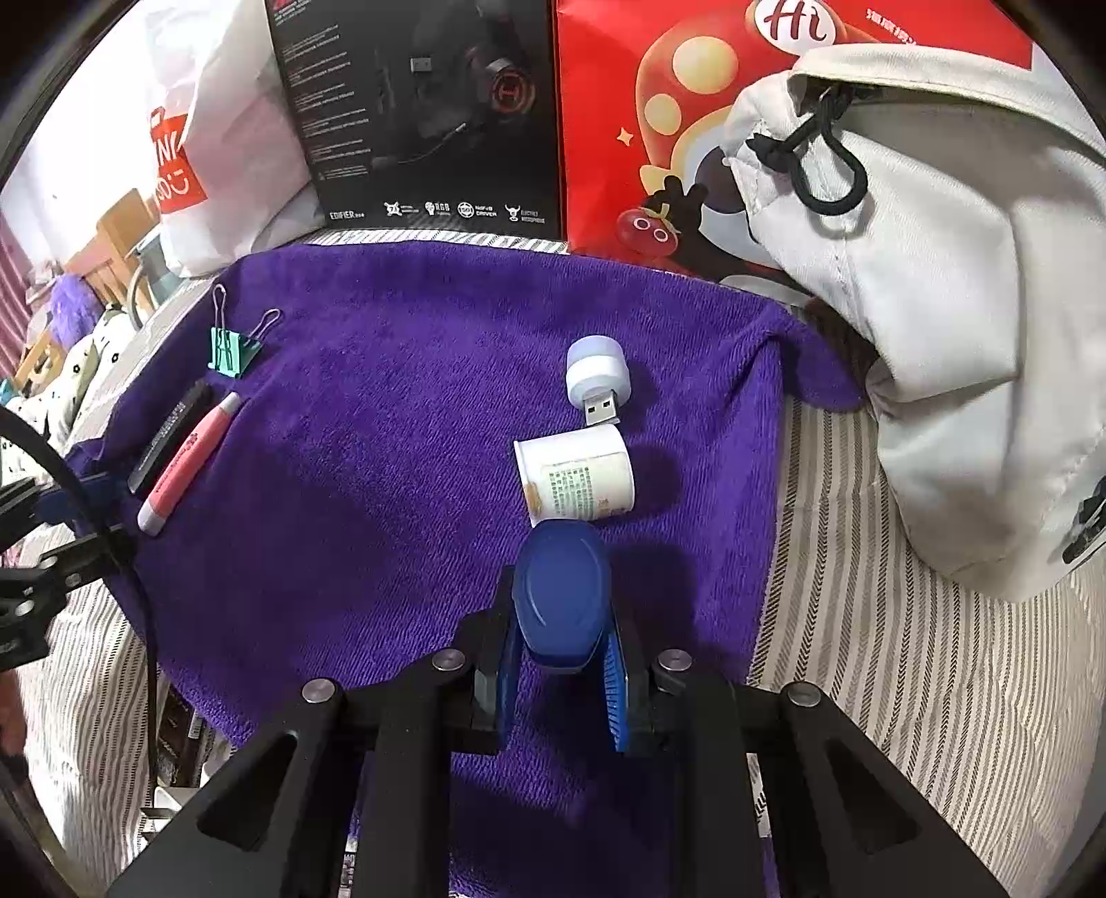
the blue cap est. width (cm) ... 2.2
